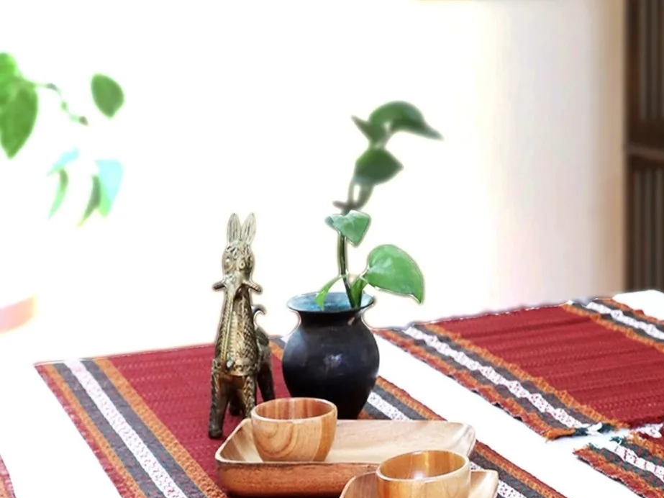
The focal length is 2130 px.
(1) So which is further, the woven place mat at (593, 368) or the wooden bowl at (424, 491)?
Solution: The woven place mat
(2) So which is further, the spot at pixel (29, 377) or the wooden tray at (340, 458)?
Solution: The spot at pixel (29, 377)
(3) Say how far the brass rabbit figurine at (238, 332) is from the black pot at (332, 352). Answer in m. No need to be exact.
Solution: About 0.09 m
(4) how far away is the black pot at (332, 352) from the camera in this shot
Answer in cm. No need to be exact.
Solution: About 194 cm
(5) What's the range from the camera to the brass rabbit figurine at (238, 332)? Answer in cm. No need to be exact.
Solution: About 193 cm
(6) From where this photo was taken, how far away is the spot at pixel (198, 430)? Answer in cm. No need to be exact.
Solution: About 199 cm
